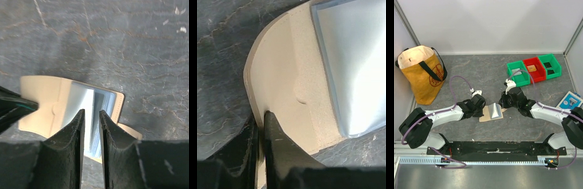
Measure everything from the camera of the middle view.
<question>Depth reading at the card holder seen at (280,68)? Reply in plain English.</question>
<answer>Around 150 mm.</answer>
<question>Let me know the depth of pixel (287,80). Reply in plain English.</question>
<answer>Approximately 155 mm.</answer>
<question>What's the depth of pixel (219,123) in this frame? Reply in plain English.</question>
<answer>Roughly 156 mm.</answer>
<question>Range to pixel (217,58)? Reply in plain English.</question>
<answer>It's 142 mm away.</answer>
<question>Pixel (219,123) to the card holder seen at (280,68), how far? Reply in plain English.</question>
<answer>The distance is about 53 mm.</answer>
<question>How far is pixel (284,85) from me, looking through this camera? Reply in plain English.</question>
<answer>About 154 mm from the camera.</answer>
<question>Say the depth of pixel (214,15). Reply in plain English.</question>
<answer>Pixel (214,15) sits about 133 mm away.</answer>
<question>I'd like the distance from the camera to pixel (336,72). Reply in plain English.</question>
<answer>About 161 mm.</answer>
